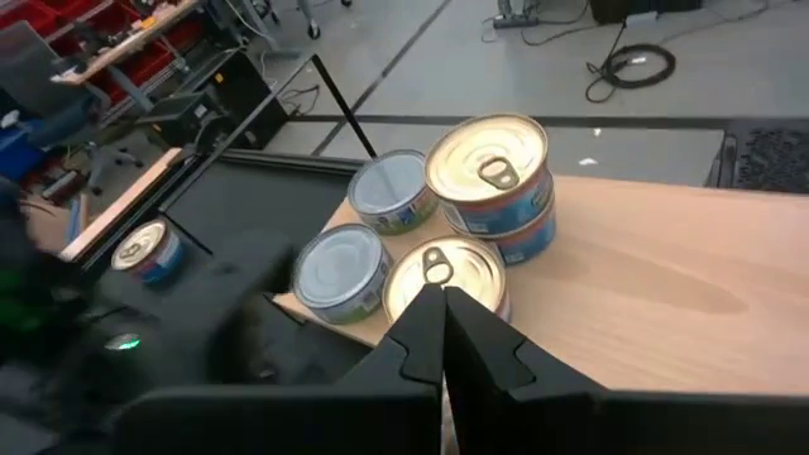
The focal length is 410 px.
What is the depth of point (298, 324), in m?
0.421
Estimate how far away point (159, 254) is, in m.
0.557
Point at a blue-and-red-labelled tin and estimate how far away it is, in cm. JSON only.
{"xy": [487, 175], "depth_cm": 26.9}
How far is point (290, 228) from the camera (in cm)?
53.2
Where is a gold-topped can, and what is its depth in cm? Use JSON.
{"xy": [453, 260], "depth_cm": 28.7}
